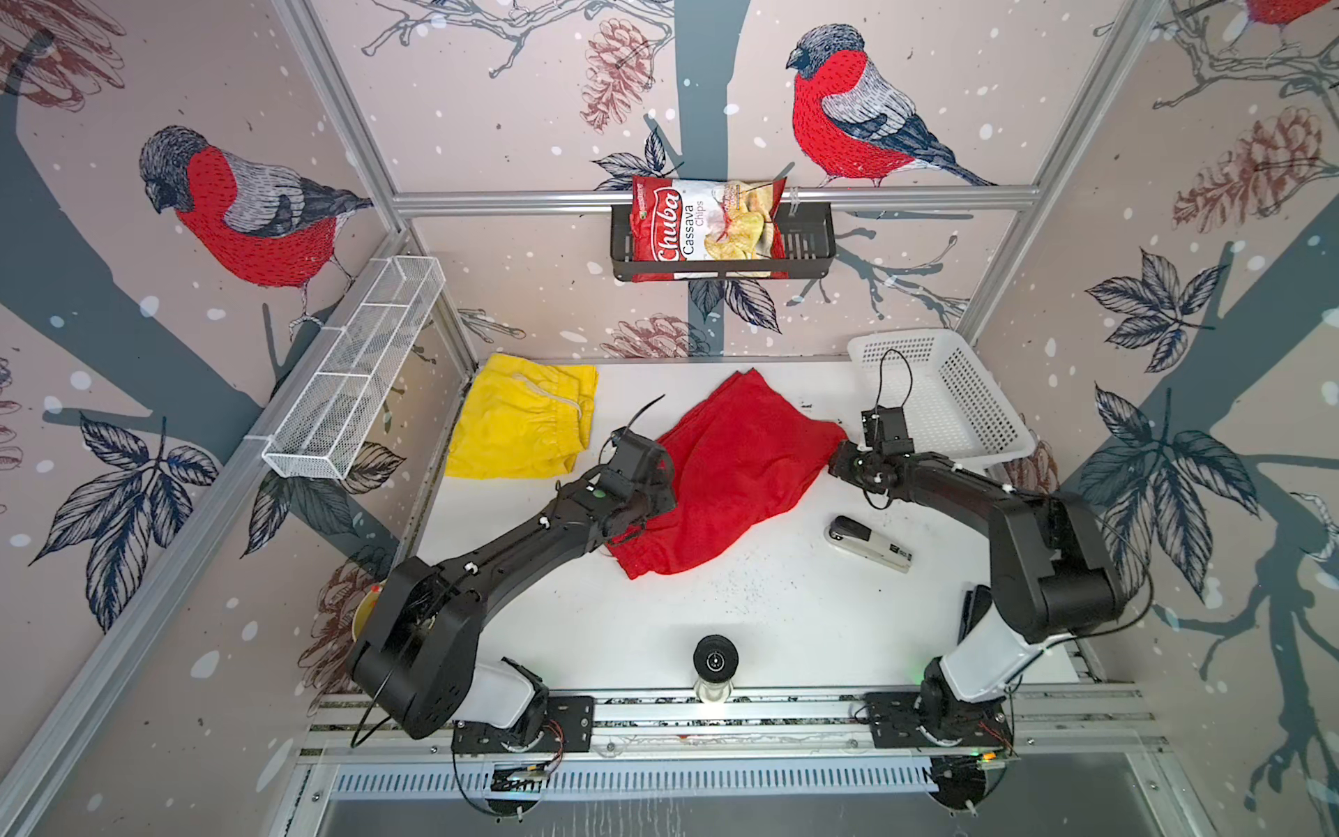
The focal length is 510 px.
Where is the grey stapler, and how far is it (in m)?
(843, 532), 0.897 m
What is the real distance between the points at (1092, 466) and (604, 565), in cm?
85.3
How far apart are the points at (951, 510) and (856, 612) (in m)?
0.321
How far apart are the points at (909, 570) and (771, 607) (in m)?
0.259
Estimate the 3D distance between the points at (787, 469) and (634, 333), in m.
0.515
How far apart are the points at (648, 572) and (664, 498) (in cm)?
17.9
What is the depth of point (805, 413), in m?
1.142
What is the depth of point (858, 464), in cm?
85.9
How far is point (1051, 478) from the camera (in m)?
0.951
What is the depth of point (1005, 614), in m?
0.509
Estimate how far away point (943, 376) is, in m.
1.182
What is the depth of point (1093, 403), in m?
0.843
